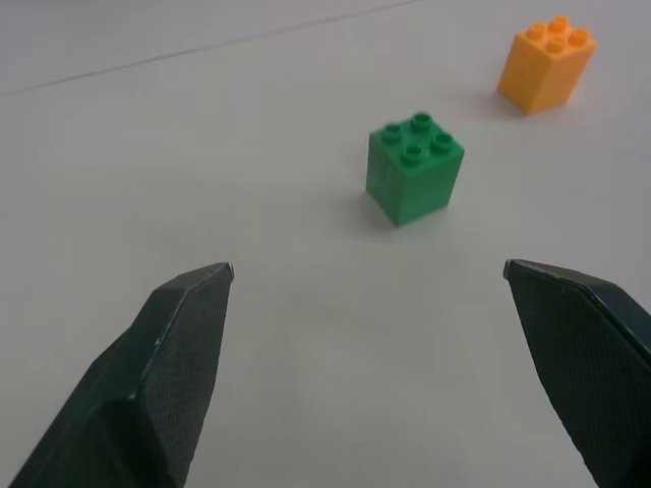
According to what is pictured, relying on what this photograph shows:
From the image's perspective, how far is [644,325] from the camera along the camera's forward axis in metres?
0.06

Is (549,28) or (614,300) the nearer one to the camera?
(614,300)

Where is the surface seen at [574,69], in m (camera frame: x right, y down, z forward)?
(0.138, -0.099, 0.220)

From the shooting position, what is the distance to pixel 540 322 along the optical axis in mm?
86

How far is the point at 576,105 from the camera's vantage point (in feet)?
0.76

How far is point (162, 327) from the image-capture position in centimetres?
6.4

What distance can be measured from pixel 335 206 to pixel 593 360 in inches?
5.57

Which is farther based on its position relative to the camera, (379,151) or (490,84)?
(490,84)

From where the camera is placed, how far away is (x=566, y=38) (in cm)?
21.4

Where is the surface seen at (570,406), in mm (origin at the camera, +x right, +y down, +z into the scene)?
(46, 30, 75)

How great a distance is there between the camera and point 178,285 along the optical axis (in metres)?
0.08

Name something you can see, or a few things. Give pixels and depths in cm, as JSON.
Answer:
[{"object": "green cube", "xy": [415, 166], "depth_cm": 16.6}]

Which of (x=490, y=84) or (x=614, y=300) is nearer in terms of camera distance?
(x=614, y=300)

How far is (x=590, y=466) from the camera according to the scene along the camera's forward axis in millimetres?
68

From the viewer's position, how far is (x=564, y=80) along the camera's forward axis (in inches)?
8.76

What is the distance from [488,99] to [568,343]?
0.668 feet

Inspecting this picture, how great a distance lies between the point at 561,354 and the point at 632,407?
0.02 metres
